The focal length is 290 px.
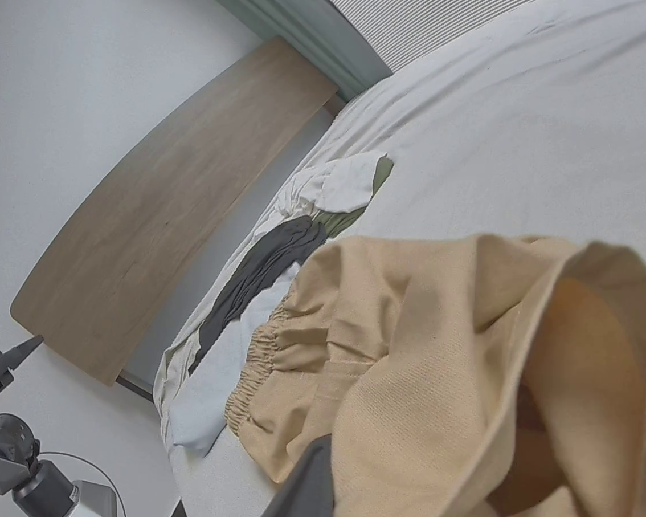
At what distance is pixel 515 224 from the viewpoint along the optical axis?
0.728 ft

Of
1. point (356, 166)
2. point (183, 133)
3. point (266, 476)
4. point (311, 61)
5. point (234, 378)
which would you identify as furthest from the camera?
point (311, 61)

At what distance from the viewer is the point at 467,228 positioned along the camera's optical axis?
0.26m

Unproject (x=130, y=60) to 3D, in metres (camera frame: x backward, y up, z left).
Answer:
(-0.907, 0.770, 0.740)

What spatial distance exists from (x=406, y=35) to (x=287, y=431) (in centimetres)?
139.4

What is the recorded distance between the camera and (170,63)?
995 millimetres

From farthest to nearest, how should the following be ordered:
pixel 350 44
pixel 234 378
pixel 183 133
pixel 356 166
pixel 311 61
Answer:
1. pixel 311 61
2. pixel 350 44
3. pixel 183 133
4. pixel 356 166
5. pixel 234 378

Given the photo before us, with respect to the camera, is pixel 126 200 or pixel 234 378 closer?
pixel 234 378

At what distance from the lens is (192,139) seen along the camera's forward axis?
0.96 meters

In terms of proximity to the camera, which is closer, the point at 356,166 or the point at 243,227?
the point at 356,166

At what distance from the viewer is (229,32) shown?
115.6cm

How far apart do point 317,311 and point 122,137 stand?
3.444 ft

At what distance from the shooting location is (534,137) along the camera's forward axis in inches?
10.40

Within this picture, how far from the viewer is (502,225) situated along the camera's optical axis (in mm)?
233

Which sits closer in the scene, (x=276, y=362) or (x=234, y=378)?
(x=276, y=362)

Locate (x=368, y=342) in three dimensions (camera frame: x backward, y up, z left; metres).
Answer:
(-0.167, -0.049, -0.027)

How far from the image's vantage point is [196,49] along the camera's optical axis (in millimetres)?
1064

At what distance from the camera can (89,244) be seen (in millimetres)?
759

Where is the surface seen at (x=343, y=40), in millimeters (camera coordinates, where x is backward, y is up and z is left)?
(-1096, 921, -76)

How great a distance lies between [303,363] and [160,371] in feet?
2.23

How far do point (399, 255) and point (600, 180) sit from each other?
179mm

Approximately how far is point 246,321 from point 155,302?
21.66 inches

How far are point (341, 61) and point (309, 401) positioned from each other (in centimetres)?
138.0
